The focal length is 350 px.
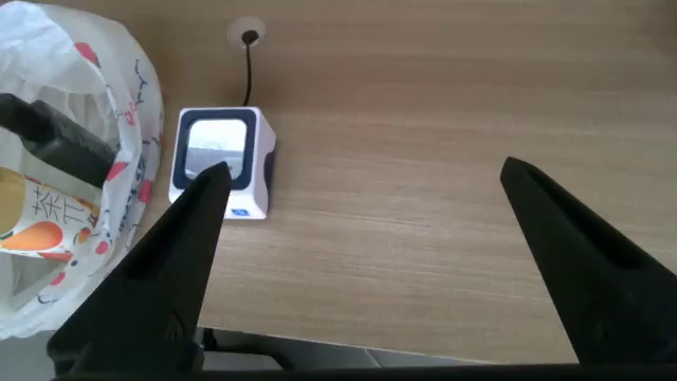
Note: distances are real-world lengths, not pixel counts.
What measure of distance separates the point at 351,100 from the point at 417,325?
0.899 feet

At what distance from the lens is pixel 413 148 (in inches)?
15.99

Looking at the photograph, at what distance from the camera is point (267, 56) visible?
0.48m

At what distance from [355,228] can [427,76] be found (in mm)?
222

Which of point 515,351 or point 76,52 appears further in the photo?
point 76,52

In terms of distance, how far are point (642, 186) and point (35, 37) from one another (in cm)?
69.3

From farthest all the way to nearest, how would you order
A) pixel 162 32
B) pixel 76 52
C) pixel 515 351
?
pixel 162 32 > pixel 76 52 > pixel 515 351

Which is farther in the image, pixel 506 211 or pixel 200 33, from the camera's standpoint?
pixel 200 33

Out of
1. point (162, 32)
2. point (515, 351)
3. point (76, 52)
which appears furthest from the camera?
point (162, 32)

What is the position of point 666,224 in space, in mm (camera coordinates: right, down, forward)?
(340, 37, 353)

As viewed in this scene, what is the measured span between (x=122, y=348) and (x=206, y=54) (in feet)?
1.66

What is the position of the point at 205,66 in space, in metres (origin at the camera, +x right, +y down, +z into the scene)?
(-0.185, -0.172, 0.481)

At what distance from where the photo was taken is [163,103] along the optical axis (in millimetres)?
462

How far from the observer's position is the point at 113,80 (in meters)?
0.36

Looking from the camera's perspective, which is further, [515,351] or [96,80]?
[96,80]

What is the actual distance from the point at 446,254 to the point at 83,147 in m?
0.41

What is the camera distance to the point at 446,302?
34.0 cm

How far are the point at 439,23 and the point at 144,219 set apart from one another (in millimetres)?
460

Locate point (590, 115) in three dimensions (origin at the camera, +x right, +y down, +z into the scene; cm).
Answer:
(30.0, -8.7, 40.5)

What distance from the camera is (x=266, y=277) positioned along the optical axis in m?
0.36

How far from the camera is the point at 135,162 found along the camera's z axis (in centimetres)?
37.0

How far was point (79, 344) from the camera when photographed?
0.199 ft

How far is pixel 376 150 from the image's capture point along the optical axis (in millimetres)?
409
